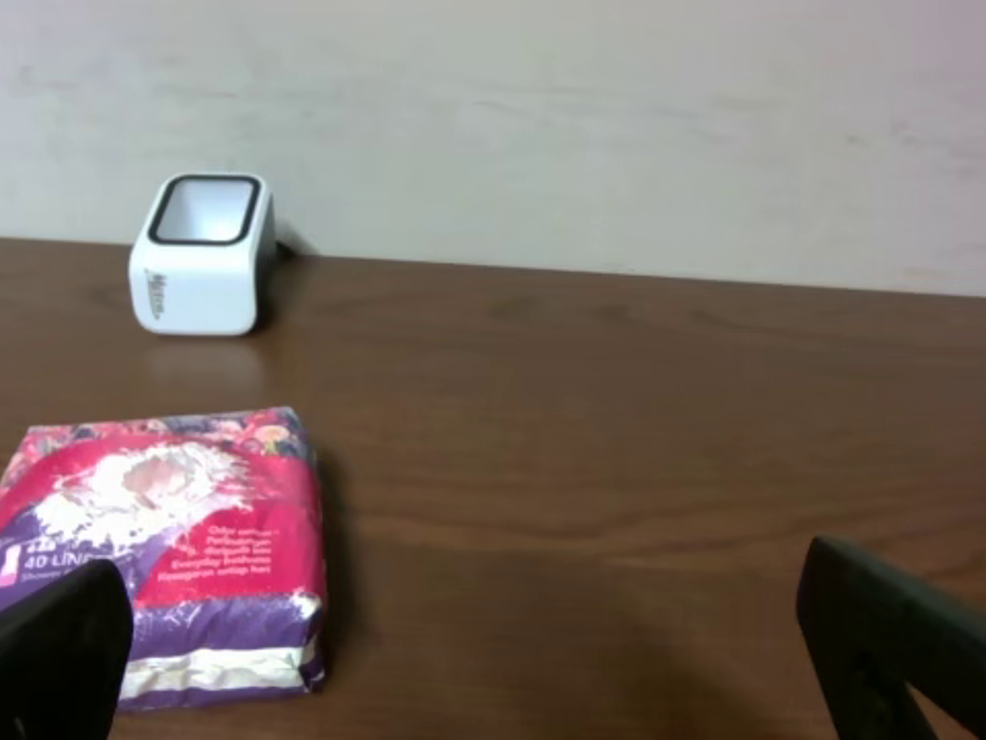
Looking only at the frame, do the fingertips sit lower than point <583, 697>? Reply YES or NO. NO.
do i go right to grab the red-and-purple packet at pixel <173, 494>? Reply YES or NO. NO
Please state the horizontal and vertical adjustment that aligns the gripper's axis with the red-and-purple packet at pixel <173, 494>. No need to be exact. It's 11 centimeters left and 8 centimeters down.
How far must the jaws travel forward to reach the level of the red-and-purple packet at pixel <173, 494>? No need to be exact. It's 14 centimeters.
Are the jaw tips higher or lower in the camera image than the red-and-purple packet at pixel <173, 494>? In the camera image, the jaw tips appear lower than the red-and-purple packet at pixel <173, 494>.
